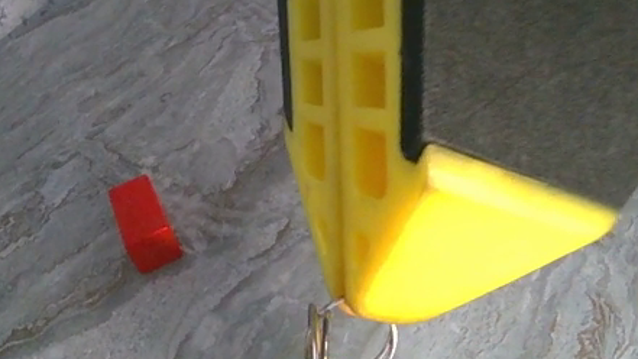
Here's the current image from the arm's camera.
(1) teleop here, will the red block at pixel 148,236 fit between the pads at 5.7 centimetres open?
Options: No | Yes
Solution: Yes
